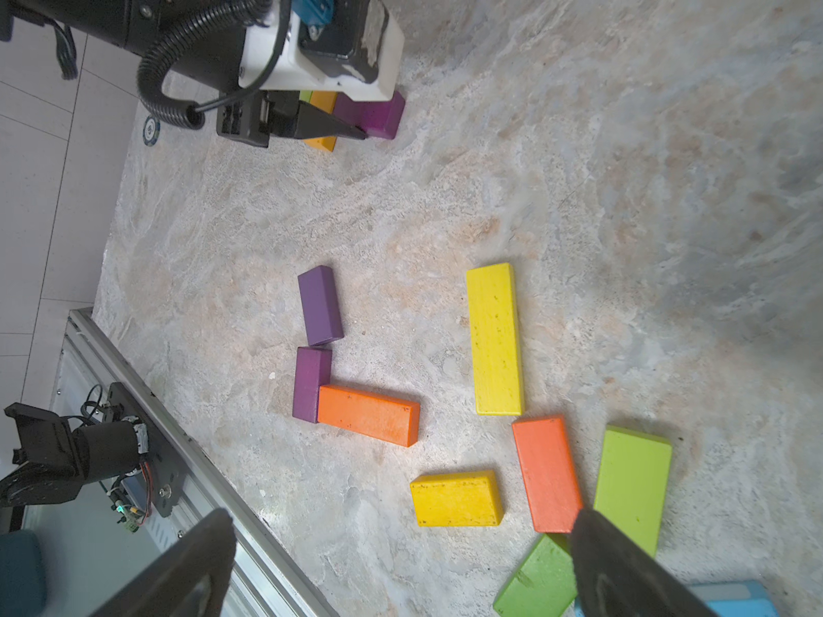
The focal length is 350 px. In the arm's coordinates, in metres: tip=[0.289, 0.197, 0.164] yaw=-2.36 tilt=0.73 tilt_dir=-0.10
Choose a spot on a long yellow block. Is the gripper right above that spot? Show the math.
Long yellow block: at (497, 374)
Going straight down, the gripper lands at: (514, 431)
Offset right in the image ≈ -0.010 m
Offset up in the image ≈ 0.034 m
Image right, in the arm's axes = (cos(yaw), sin(yaw)) = (cos(-2.36), sin(-2.36)) = (-0.710, -0.704)
Image up, in the arm's axes = (-sin(yaw), cos(yaw)) = (0.704, -0.710)
Move = offset right * image right + offset up * image up = -0.010 * (-0.710, -0.704) + 0.034 * (0.704, -0.710) = (0.031, -0.017) m
Goal = tip + move = (0.289, 0.197) + (0.031, -0.017) = (0.320, 0.180) m
Distance to move = sqrt(0.031^2 + (-0.017)^2) = 0.035 m
Lined up (within 0.02 m)? 0.035 >= 0.02, so no
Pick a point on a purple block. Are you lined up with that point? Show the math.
Purple block: at (319, 298)
Going straight down, the gripper lands at: (514, 431)
Offset right in the image ≈ -0.164 m
Offset up in the image ≈ 0.089 m
Image right, in the arm's axes = (cos(yaw), sin(yaw)) = (cos(-2.36), sin(-2.36)) = (-0.710, -0.704)
Image up, in the arm's axes = (-sin(yaw), cos(yaw)) = (0.704, -0.710)
Move = offset right * image right + offset up * image up = -0.164 * (-0.710, -0.704) + 0.089 * (0.704, -0.710) = (0.179, 0.052) m
Goal = tip + move = (0.289, 0.197) + (0.179, 0.052) = (0.468, 0.249) m
Distance to move = sqrt(0.179^2 + 0.052^2) = 0.186 m
Lined up (within 0.02 m)? 0.186 >= 0.02, so no
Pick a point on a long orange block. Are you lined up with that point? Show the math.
Long orange block: at (371, 414)
Going straight down, the gripper lands at: (514, 431)
Offset right in the image ≈ -0.110 m
Offset up in the image ≈ 0.001 m
Image right, in the arm's axes = (cos(yaw), sin(yaw)) = (cos(-2.36), sin(-2.36)) = (-0.710, -0.704)
Image up, in the arm's axes = (-sin(yaw), cos(yaw)) = (0.704, -0.710)
Move = offset right * image right + offset up * image up = -0.110 * (-0.710, -0.704) + 0.001 * (0.704, -0.710) = (0.079, 0.077) m
Goal = tip + move = (0.289, 0.197) + (0.079, 0.077) = (0.368, 0.274) m
Distance to move = sqrt(0.079^2 + 0.077^2) = 0.110 m
Lined up (within 0.02 m)? 0.110 >= 0.02, so no
